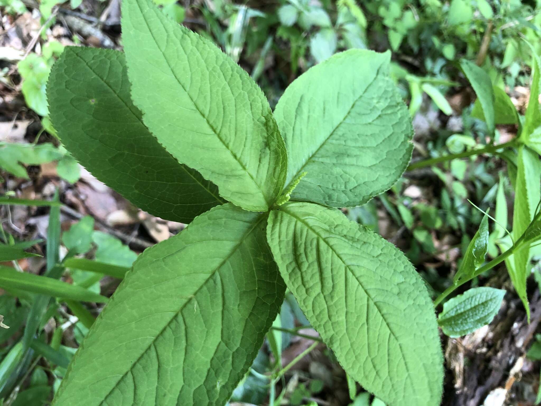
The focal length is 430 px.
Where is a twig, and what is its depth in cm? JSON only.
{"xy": [110, 229], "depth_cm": 35.6}
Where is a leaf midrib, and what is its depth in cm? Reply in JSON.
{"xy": [200, 112], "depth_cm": 16.2}
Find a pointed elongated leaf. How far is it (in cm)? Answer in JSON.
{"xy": [120, 136], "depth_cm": 18.7}
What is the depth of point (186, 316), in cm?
15.2
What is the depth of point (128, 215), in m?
0.364
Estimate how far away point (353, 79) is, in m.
0.205
